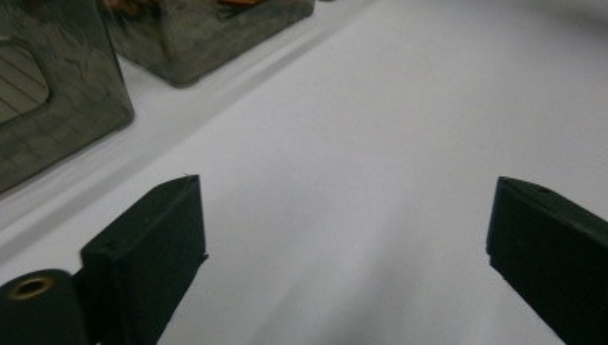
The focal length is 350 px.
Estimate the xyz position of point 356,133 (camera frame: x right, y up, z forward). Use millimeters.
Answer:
(31, 23, 207)

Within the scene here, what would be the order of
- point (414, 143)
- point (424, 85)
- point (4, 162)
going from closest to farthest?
point (4, 162) → point (414, 143) → point (424, 85)

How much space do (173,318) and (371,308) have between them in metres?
0.075

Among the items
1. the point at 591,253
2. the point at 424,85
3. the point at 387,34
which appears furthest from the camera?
the point at 387,34

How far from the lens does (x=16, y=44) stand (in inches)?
5.31

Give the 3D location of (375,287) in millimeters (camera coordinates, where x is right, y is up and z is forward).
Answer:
(30, -47, 144)

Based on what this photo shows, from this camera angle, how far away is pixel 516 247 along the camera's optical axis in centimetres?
8.3

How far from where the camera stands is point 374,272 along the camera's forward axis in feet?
0.485

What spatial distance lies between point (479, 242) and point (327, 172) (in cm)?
8.0

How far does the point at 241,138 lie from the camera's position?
197mm

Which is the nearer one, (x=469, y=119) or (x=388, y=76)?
(x=469, y=119)

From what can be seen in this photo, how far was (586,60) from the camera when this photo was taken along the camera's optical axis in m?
0.287

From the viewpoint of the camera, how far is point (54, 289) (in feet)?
0.190

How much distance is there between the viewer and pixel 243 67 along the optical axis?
243mm

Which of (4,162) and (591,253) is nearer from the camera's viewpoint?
(591,253)

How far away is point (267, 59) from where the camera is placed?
0.251 metres

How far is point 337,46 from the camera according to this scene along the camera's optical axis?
0.894 feet

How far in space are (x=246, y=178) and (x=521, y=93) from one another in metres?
0.209

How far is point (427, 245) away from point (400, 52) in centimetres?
17.3

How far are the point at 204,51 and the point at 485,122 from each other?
18.4 centimetres

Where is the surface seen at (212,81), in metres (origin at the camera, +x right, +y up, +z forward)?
(-0.059, 0.059, 0.229)

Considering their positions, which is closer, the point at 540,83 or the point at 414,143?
the point at 414,143
